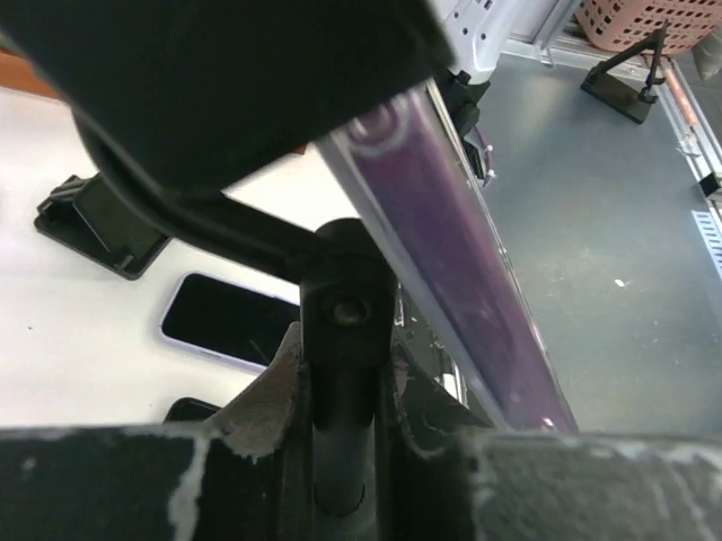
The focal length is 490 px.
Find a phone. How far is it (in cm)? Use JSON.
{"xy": [228, 321], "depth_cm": 45.3}
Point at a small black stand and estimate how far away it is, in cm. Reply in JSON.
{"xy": [88, 220], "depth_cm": 39.7}
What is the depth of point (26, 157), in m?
0.500
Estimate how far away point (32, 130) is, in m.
0.516
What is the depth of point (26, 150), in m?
0.504
